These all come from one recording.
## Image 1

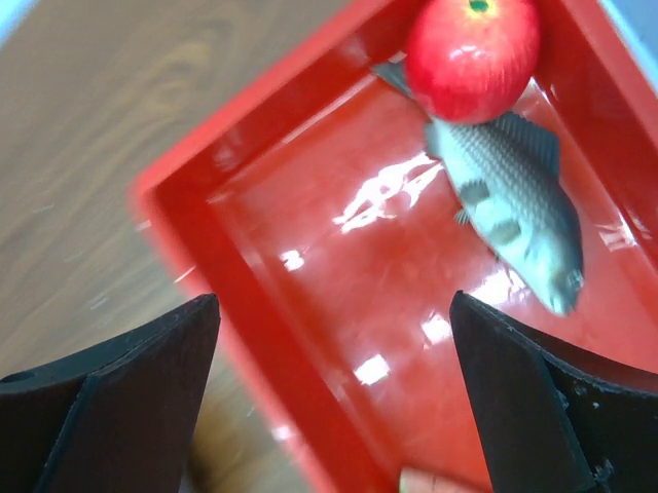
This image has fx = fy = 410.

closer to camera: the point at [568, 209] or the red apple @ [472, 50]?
the red apple @ [472, 50]
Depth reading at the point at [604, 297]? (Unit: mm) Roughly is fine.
289 mm
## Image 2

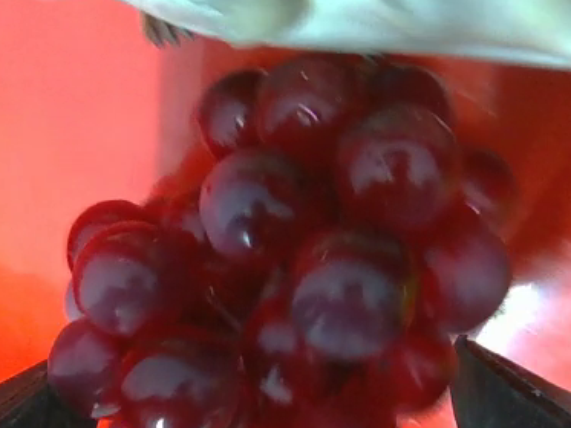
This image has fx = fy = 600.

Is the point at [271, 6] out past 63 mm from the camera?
yes
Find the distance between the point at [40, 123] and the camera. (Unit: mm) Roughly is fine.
155 mm
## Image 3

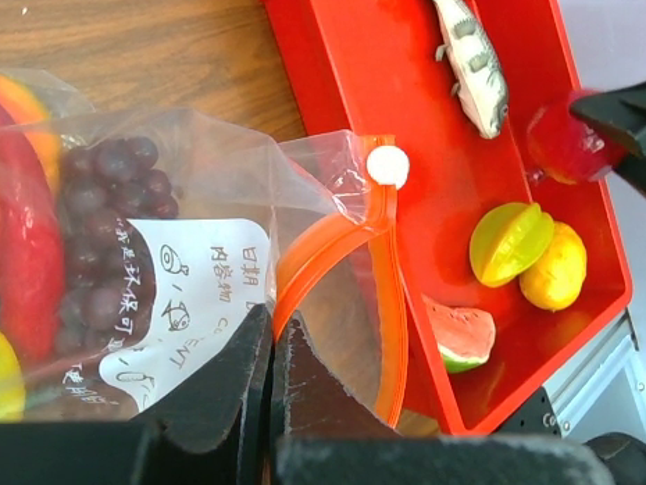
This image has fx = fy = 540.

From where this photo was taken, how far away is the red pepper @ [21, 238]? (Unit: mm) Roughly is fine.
296 mm
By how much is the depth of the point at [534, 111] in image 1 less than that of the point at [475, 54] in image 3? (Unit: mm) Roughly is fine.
212 mm
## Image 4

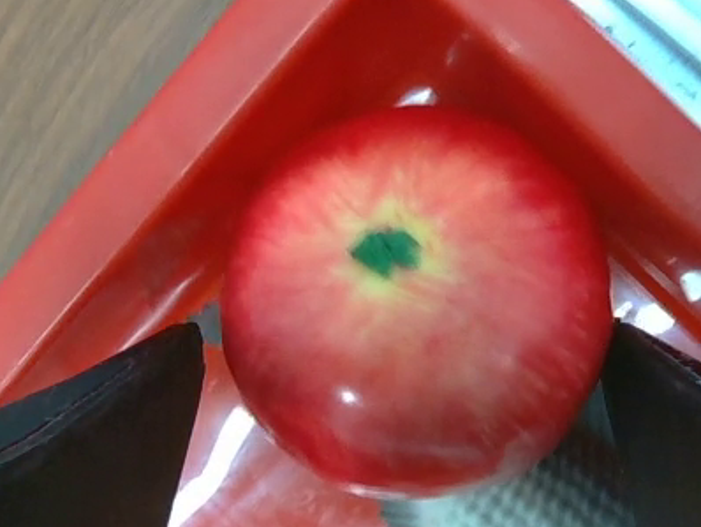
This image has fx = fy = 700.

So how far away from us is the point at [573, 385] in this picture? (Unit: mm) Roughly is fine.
115 mm
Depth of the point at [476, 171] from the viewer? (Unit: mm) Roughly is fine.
113 mm
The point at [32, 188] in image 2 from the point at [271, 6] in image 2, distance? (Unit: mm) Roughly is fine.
104 mm
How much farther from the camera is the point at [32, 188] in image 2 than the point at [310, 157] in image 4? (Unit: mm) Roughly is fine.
45 mm
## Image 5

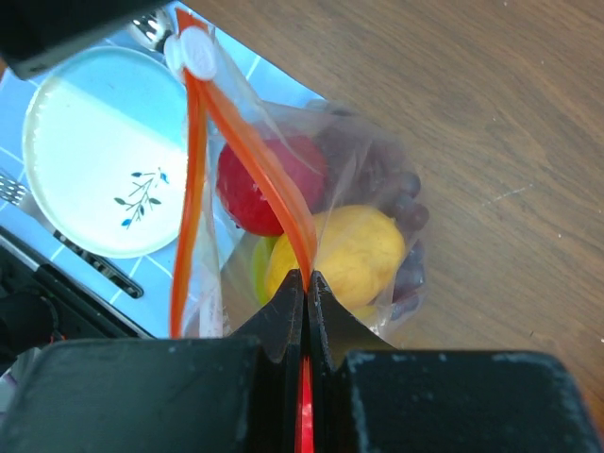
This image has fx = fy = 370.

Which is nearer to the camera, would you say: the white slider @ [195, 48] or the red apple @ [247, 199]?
the white slider
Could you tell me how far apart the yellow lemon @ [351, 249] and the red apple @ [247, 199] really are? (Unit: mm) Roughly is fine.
67 mm
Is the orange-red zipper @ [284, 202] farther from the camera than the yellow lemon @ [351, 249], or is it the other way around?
the yellow lemon
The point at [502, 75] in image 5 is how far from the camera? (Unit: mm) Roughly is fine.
317 mm
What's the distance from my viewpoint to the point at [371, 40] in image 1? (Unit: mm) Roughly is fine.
252 mm
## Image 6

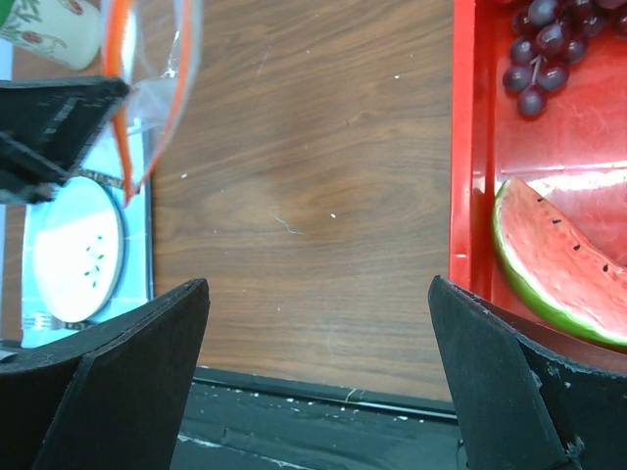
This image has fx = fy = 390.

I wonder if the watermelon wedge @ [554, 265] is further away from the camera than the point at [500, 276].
no
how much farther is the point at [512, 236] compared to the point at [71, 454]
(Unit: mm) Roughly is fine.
191 mm
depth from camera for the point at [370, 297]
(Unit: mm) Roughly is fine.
349 mm
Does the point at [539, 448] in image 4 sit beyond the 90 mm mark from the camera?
yes
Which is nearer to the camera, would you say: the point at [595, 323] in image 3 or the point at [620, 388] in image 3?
the point at [595, 323] in image 3
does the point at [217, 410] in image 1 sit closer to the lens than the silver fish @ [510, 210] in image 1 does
no
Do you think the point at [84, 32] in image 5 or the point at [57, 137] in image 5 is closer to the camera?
the point at [84, 32] in image 5
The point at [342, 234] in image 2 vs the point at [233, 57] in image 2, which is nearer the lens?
the point at [342, 234] in image 2
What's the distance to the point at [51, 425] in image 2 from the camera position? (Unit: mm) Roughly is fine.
108 mm
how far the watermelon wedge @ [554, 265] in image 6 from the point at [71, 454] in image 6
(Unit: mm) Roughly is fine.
271 mm
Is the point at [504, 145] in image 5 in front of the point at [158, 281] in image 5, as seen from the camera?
yes
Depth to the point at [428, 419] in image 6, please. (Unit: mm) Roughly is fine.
319 mm
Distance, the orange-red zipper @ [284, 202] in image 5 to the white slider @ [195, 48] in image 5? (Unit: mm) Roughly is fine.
55 mm
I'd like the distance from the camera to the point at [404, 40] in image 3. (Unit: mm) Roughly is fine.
494 mm
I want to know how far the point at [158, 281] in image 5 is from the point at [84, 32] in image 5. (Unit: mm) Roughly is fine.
312 mm
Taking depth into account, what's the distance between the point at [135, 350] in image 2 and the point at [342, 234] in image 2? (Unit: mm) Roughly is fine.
43 mm
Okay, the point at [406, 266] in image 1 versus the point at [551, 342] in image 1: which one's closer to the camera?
the point at [551, 342] in image 1
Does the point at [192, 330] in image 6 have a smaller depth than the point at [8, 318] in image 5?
yes
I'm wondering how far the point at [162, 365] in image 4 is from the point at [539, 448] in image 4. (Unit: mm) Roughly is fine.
69 mm
